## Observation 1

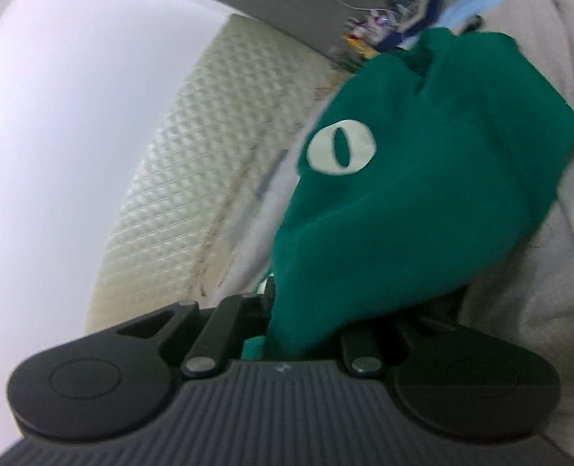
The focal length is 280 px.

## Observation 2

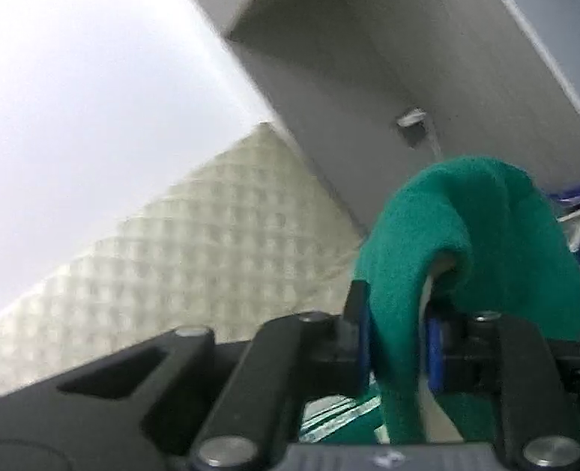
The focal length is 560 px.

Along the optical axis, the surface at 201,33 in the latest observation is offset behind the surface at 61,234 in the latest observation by 21.5cm.
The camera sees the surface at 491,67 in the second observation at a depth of 123.7cm.
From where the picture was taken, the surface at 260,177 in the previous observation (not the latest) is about 100.9cm away.
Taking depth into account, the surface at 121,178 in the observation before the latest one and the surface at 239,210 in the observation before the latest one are 50.3cm apart.
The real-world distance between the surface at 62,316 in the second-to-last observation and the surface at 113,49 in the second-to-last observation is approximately 124.3cm.
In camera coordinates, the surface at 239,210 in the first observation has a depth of 101.1cm.
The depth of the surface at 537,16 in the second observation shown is 111.7cm.
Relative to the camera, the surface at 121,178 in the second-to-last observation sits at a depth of 97.1cm.
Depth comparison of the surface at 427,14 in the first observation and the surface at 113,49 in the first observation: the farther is the surface at 113,49 in the first observation.
